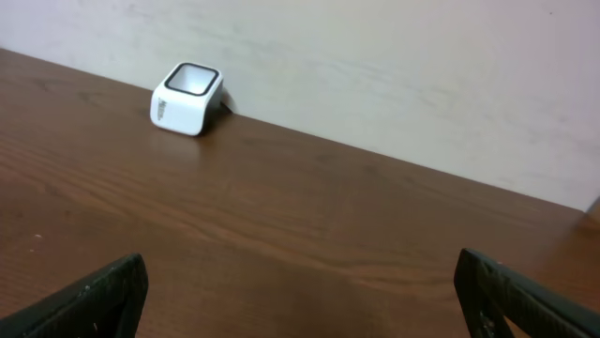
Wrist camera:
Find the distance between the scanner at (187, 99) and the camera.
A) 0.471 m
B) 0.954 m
A
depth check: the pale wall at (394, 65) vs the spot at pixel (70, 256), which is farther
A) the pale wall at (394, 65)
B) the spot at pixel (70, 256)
A
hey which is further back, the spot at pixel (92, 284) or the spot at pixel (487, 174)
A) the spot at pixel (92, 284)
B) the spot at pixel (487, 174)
B
